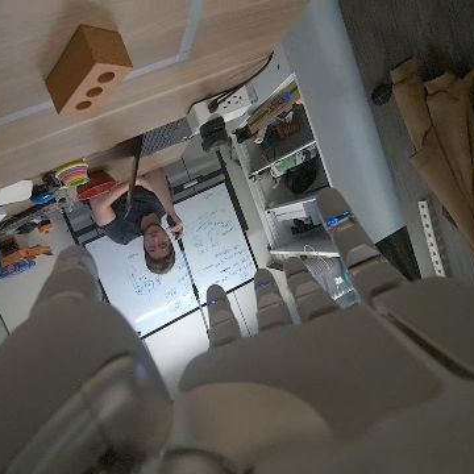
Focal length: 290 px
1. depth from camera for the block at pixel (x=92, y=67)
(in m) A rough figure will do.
0.31
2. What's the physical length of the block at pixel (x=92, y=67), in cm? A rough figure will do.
11
